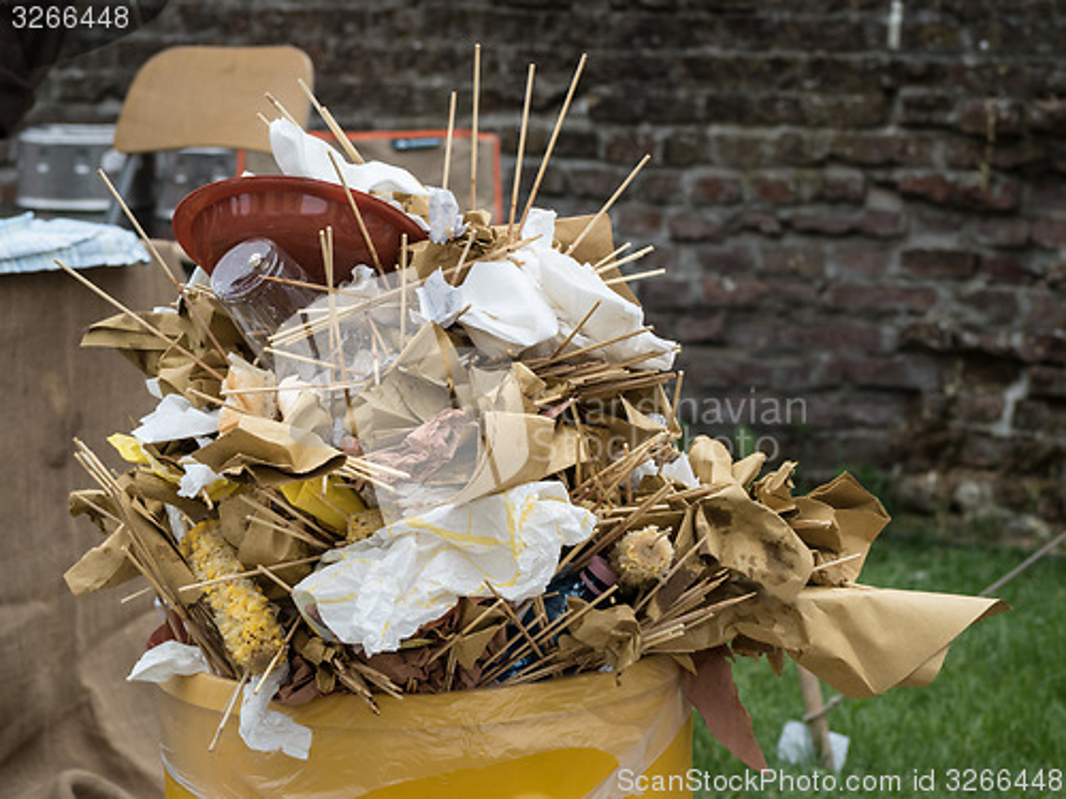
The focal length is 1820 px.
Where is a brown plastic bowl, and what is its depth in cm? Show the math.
Position in the image: (291, 222)
Endpoints: (175, 214), (425, 235)
Apparent size = sqrt((425 - 175)**2 + (235 - 214)**2) = 251 px
Real size ~ 20.5 cm
Depth = focal length * real size / apparent size = 1820 * 20.5 / 251 = 148.6 cm
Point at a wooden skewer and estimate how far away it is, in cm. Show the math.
Position in the image: (163, 263)
Endpoints: (99, 169), (224, 359)
Apparent size = sqrt((224 - 99)**2 + (359 - 169)**2) = 227 px
Real size ~ 19.7 cm
Depth = focal length * real size / apparent size = 1820 * 19.7 / 227 = 157.9 cm
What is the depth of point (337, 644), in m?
1.438
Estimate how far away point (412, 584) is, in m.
1.407
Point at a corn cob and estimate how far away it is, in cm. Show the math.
Position in the image: (233, 599)
Endpoints: (197, 525), (265, 667)
Apparent size = sqrt((265 - 197)**2 + (667 - 525)**2) = 157 px
Real size ~ 12.5 cm
Depth = focal length * real size / apparent size = 1820 * 12.5 / 157 = 144.9 cm
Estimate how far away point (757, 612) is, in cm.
150.5
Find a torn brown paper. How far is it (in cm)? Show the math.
Position in the image: (881, 636)
Endpoints: (789, 653), (1007, 608)
Apparent size = sqrt((1007 - 789)**2 + (653 - 608)**2) = 223 px
Real size ~ 18.3 cm
Depth = focal length * real size / apparent size = 1820 * 18.3 / 223 = 149.4 cm
